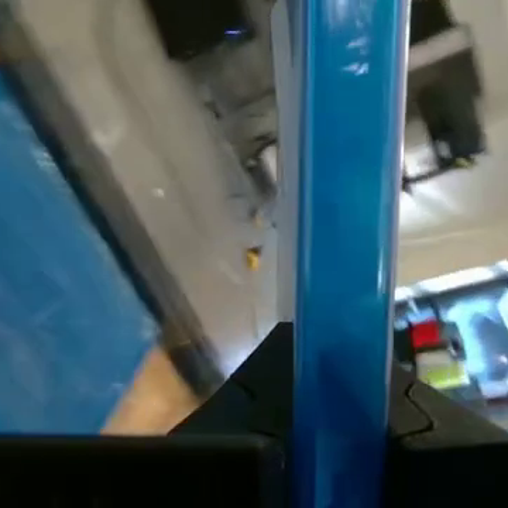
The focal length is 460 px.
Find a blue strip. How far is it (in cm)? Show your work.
Pixel: (352, 51)
Endpoints: (297, 254), (393, 253)
Size in the image = sqrt((393 - 297)^2 + (254 - 253)^2) = 96 px
Actual size: about 1.2 cm
Distance = focal length * actual size / size in the image = 460 * 1.2 / 96 = 5.8 cm
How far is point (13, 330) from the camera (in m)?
0.222
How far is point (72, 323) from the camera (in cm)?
25.4
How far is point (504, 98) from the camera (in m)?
3.331
